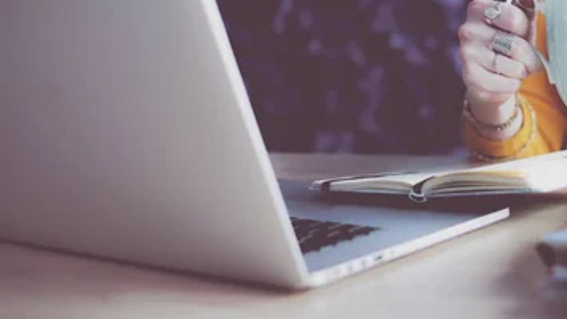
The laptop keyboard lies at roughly 103.8 cm from the camera.
